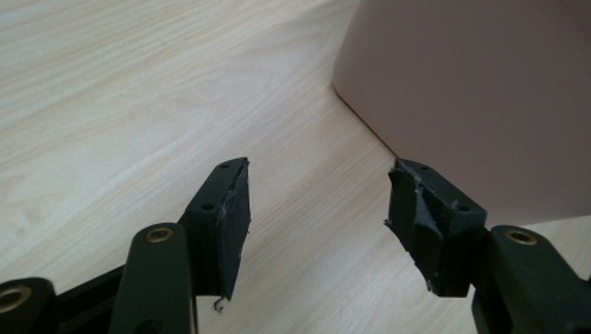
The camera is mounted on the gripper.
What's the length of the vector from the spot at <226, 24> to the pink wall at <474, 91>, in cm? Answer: approximately 16.8 cm
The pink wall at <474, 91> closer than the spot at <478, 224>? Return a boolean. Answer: false
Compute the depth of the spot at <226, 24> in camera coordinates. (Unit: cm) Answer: approximately 21.6 cm
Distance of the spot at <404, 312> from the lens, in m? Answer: approximately 0.167 m
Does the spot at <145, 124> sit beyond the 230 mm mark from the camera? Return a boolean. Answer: false
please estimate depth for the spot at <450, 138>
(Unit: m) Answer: approximately 0.156 m
